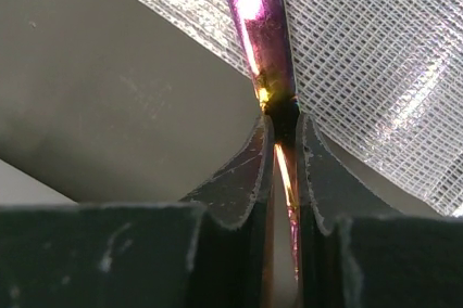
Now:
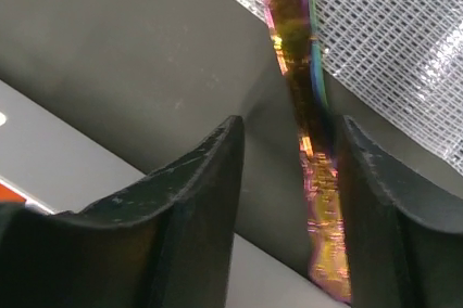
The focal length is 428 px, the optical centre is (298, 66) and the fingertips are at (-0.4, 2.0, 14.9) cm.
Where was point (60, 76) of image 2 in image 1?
[39, 137]
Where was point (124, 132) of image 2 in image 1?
[107, 190]
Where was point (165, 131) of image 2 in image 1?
[150, 187]
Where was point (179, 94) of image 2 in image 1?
[164, 150]
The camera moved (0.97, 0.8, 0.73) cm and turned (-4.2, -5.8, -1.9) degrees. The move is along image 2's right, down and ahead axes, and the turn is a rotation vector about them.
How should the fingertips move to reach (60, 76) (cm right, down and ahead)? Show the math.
In image 1: (39, 137)
Lens distortion: small
Corrected for the turn = (39, 137) rotated by (4.2, 5.8, 1.9) degrees = (95, 95)
Disparity in x = 95 - 60 = 35 px
Pixels from centre = 95 - 298 = -203 px
Depth = (focal length · move right - pixels from centre · move ahead) / disparity = (428 · 0.97 - (-203) · 0.73) / 35 = (415.16 - (-148.19)) / 35 = 563.35 / 35 = 16.1 cm
Right of the camera = (x - centre x) · depth / focal length = (60 - 298) · 16.1 / 428 = -9.0 cm
Down from the camera = (y - centre y) · depth / focal length = (76 - 66) · 16.1 / 428 = 0.4 cm
Offset = (right, down, depth) - fingertips = (-9.0, 0.4, 16.1) - (-0.4, 2.0, 14.9) = (-8.6, -1.6, 1.2) cm
Between the fingers? no
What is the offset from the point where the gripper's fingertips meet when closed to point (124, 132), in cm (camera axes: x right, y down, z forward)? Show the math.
In image 1: (107, 190)
Lens distortion: small
Corrected for the turn = (107, 190) rotated by (4.2, 5.8, 1.9) degrees = (156, 147)
Disparity in x = 156 - 124 = 32 px
Pixels from centre = 156 - 298 = -142 px
Depth = (focal length · move right - pixels from centre · move ahead) / disparity = (428 · 0.97 - (-142) · 0.73) / 32 = (415.16 - (-103.66)) / 32 = 518.82 / 32 = 16.2 cm
Right of the camera = (x - centre x) · depth / focal length = (124 - 298) · 16.2 / 428 = -6.6 cm
Down from the camera = (y - centre y) · depth / focal length = (132 - 66) · 16.2 / 428 = 2.5 cm
Offset = (right, down, depth) - fingertips = (-6.6, 2.5, 16.2) - (-0.4, 2.0, 14.9) = (-6.2, 0.5, 1.3) cm
Between the fingers? no
